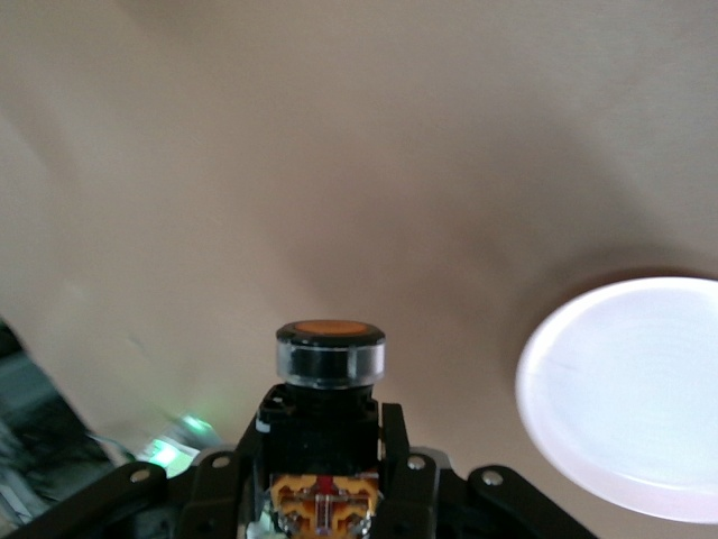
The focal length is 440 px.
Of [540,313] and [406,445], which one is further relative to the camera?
[540,313]

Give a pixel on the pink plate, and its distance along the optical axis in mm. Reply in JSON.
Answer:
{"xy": [634, 393], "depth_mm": 310}

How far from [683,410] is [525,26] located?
0.281 meters

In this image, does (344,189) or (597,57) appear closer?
(597,57)

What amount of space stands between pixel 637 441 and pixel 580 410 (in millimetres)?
44

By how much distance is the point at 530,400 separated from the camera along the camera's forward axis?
1.105 ft

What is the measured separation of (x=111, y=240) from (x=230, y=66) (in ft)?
0.899

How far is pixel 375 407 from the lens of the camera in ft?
0.465

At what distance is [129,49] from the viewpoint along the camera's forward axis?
41.6 cm

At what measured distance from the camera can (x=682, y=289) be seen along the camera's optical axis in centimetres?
27.2

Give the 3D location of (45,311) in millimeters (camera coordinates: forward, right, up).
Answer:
(636, -468, -60)

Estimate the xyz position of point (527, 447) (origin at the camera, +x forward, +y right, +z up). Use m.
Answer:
(0.364, 0.140, -0.149)

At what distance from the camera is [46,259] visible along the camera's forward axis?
0.592m

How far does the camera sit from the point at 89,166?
49.5 centimetres

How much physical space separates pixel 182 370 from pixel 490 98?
1.506ft

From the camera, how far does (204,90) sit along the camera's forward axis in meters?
0.394

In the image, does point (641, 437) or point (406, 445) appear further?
point (641, 437)

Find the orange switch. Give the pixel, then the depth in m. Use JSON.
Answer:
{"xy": [329, 357], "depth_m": 0.132}

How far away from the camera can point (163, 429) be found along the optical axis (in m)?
0.596
